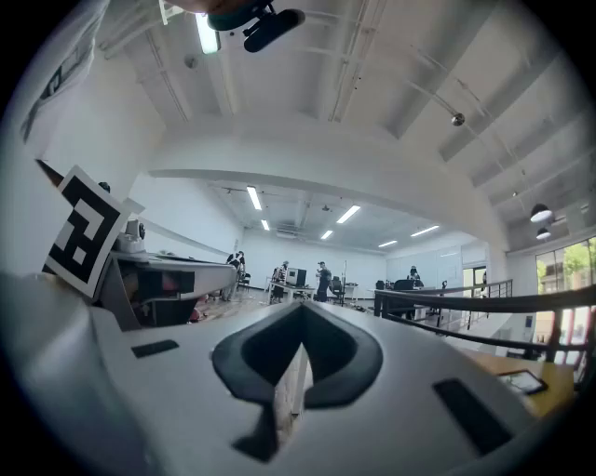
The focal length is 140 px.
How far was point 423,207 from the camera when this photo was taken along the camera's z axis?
5.576ft

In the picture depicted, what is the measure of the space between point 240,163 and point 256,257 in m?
4.24

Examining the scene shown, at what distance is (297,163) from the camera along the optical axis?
160.9 cm

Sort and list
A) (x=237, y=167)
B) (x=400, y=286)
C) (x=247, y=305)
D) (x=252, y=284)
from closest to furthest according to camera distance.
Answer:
(x=237, y=167), (x=400, y=286), (x=247, y=305), (x=252, y=284)

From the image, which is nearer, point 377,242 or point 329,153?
point 329,153

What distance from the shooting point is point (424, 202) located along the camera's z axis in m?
1.73

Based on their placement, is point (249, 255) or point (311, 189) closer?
point (311, 189)

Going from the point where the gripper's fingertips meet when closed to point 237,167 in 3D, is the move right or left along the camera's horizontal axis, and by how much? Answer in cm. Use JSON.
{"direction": "left", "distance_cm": 76.4}

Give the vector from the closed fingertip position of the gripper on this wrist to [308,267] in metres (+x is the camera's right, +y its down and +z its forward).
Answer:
(0.318, 1.252, 5.249)

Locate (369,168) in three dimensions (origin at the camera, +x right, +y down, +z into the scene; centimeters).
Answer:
(94.0, -89.6, 171.3)

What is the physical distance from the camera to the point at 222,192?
3.80 meters

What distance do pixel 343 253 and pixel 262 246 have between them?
3294mm

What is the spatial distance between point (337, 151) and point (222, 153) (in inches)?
60.82

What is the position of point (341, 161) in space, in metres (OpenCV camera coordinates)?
(0.533, -0.957, 1.687)

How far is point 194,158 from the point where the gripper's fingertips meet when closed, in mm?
2281

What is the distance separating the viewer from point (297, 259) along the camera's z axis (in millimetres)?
5399

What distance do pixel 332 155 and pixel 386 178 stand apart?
31.94 inches

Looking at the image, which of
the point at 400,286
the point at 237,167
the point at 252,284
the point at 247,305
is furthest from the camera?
the point at 252,284

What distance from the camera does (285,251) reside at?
5439mm

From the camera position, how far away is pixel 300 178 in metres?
1.56

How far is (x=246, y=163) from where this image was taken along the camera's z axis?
5.071ft

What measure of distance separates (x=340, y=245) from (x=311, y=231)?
1360 mm

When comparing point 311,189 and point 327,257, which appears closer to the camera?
point 311,189

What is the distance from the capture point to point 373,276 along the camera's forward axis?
5.51 m

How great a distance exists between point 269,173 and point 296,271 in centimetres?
274.4

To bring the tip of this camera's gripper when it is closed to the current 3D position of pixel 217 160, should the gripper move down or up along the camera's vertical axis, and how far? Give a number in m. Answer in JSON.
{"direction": "up", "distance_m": 0.997}

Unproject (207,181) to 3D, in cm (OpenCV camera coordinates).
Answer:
(-253.0, -141.4, 325.7)
